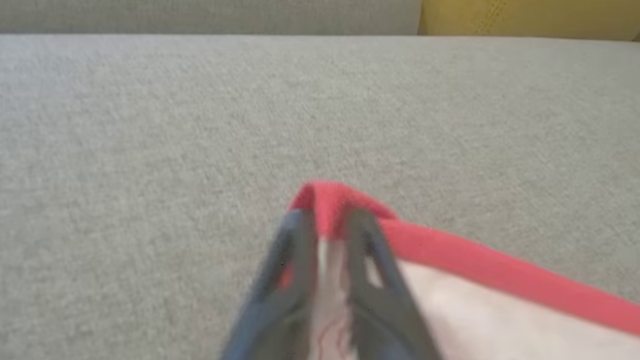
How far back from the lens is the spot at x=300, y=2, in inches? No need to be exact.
16
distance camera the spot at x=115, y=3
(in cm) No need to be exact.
32
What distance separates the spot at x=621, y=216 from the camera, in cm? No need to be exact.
21
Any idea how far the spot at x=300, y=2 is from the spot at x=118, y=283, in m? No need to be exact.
0.33
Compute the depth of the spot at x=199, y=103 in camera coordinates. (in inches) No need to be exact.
7
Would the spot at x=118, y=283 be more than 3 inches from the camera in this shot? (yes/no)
Yes.
